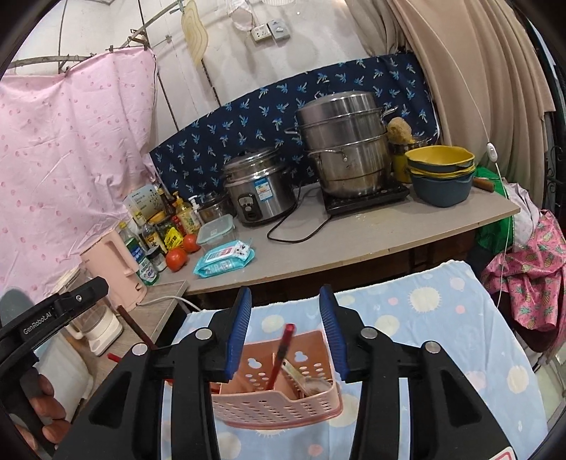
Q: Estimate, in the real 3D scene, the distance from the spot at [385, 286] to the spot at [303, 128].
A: approximately 51.0 cm
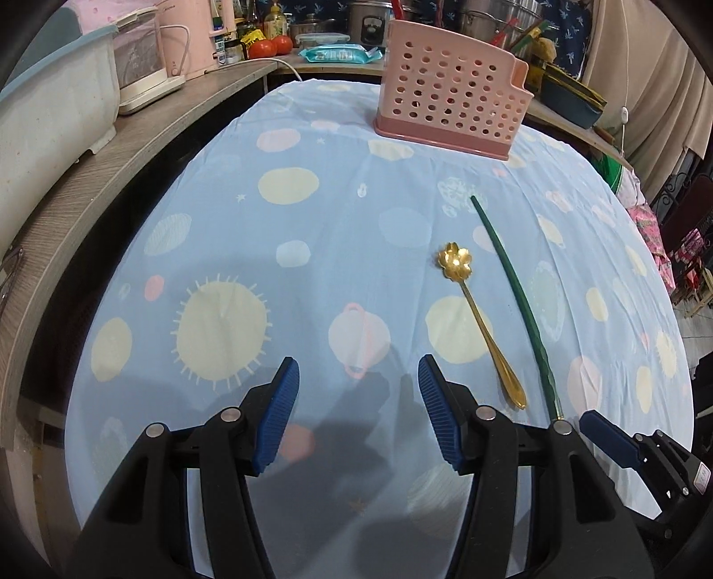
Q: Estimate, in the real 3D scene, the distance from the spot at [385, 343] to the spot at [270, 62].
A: approximately 61.2 cm
